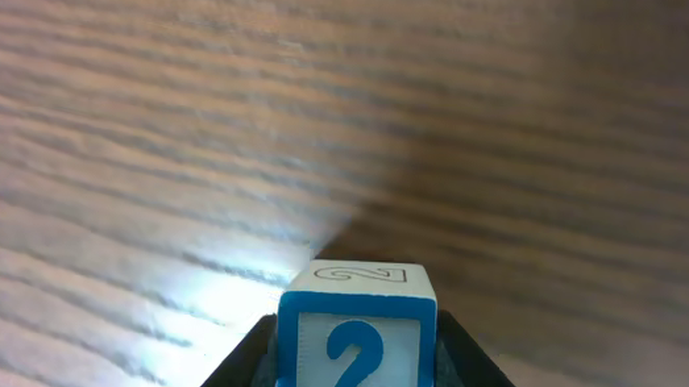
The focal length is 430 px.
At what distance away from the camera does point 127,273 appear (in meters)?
0.119

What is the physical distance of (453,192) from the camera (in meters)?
0.106

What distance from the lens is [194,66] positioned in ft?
0.370

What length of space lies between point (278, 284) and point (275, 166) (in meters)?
0.031

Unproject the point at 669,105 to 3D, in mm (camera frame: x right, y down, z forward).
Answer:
(76, -20, 98)

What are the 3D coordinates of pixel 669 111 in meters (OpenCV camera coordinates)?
(0.076, -0.019, 0.098)

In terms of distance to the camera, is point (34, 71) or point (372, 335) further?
point (34, 71)

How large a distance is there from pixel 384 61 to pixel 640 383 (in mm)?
101

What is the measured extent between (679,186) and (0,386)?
192 mm

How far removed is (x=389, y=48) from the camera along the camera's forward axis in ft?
0.346

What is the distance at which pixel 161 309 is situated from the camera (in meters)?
0.118

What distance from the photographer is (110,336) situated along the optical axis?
12.1cm

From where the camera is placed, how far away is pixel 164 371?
0.392ft

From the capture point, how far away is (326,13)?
0.352 feet

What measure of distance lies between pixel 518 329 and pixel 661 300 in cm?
3.4

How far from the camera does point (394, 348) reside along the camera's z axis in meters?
0.077

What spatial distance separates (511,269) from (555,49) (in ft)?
0.177

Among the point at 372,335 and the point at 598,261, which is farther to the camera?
the point at 598,261

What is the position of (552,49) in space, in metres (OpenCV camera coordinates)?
(0.050, -0.034, 0.100)

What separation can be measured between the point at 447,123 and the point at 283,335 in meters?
0.063
